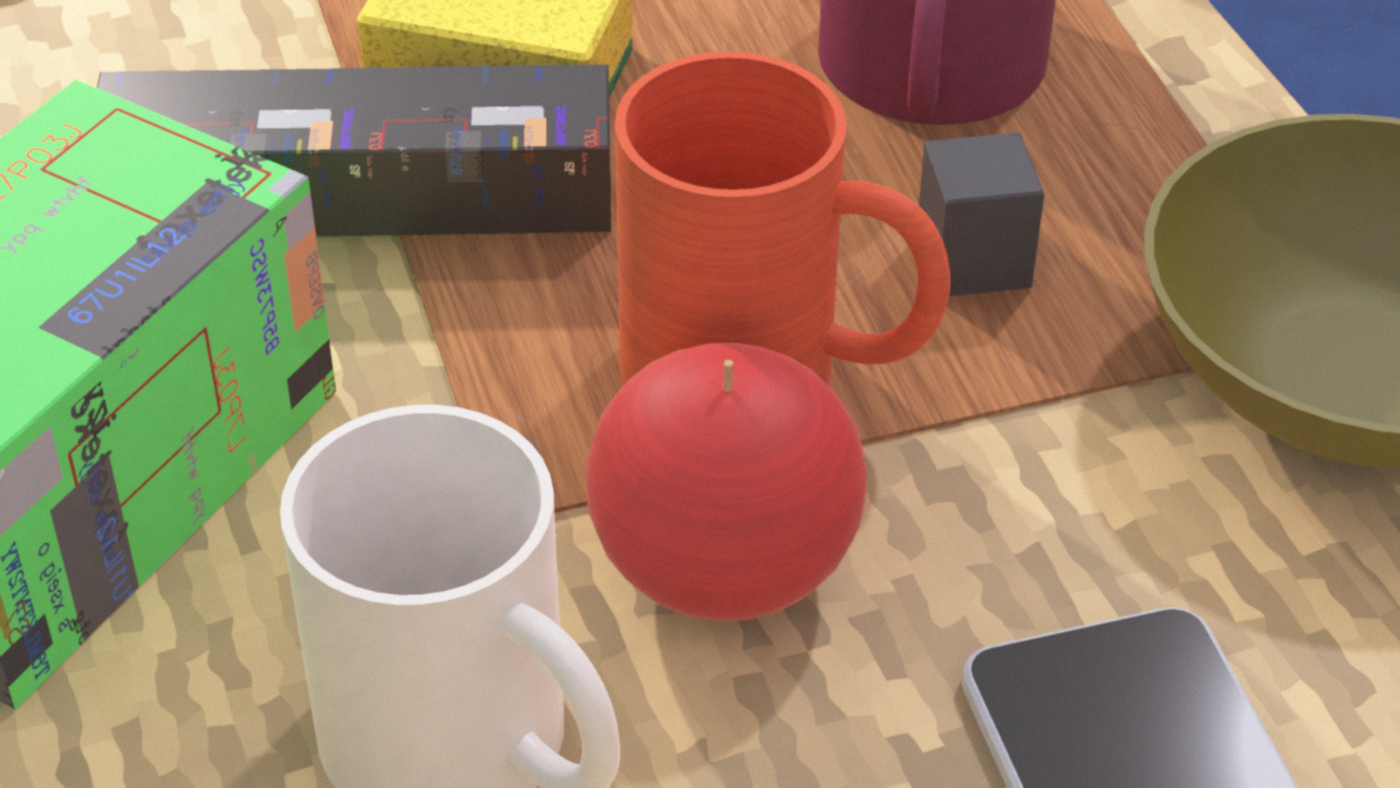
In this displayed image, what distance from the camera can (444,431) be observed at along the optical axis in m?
0.68

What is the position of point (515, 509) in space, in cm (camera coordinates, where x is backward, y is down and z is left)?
(-68.9, 3.2, 5.1)

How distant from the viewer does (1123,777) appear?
2.297ft

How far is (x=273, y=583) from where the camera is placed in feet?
2.49

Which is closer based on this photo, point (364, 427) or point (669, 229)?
point (364, 427)

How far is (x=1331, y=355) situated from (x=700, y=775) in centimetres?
26.6

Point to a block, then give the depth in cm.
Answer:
(984, 210), 82.3 cm

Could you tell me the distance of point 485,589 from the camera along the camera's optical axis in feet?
2.08

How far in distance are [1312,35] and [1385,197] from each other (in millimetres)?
1469

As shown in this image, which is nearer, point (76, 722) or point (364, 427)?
point (364, 427)

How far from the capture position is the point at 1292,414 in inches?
29.38

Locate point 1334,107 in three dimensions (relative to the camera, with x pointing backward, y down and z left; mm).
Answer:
(-2184, -249, -552)

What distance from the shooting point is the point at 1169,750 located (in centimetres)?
70.7

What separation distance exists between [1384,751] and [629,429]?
234mm

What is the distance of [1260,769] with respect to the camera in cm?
70.2

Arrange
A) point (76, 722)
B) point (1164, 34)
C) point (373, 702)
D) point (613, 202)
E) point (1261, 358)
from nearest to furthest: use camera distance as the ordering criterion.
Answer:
point (373, 702), point (76, 722), point (1261, 358), point (613, 202), point (1164, 34)

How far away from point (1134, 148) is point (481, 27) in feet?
0.78

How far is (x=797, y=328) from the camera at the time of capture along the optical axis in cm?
77.3
